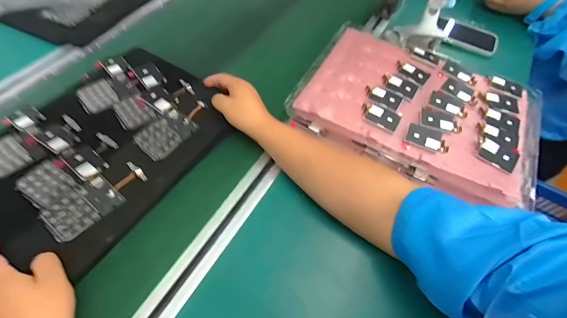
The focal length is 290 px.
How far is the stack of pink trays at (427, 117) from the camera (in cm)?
46.6
